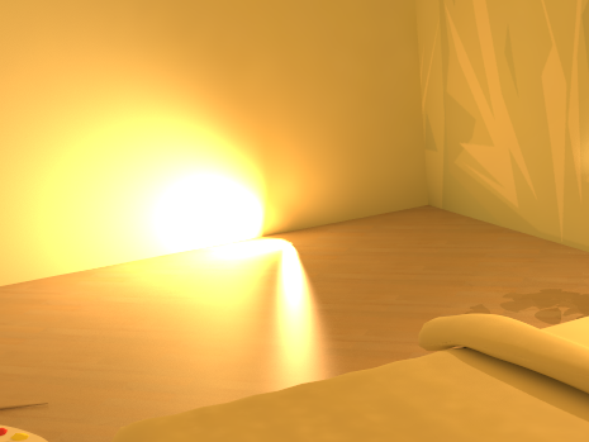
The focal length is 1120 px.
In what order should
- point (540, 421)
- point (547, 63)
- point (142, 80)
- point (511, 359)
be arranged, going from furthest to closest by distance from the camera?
point (142, 80)
point (547, 63)
point (511, 359)
point (540, 421)

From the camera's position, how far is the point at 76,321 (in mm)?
4158

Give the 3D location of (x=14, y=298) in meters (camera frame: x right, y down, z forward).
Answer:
(-1.15, 0.32, 4.54)

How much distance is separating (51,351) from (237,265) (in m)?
1.13

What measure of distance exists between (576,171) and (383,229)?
98 cm

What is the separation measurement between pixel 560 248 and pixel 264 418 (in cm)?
279

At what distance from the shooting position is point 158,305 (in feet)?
14.0

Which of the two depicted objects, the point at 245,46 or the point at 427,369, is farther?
the point at 245,46

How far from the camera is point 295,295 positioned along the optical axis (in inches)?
167

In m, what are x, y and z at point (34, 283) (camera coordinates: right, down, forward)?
(-1.11, 0.27, 4.75)

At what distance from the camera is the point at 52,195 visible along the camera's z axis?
188 inches

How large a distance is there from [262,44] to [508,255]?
1.45 m

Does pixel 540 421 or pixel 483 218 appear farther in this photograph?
pixel 483 218

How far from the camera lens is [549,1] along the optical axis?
4.46m

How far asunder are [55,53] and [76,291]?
3.32 feet

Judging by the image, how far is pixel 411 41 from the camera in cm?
537

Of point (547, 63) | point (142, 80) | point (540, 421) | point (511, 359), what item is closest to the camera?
point (540, 421)

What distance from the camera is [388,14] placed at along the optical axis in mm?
5298

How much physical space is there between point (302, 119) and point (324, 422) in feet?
10.8

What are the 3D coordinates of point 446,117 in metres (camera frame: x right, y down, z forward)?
(0.70, -0.48, 5.28)

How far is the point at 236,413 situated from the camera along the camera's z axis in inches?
81.4

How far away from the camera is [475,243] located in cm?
477

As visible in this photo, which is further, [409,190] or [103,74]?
[409,190]
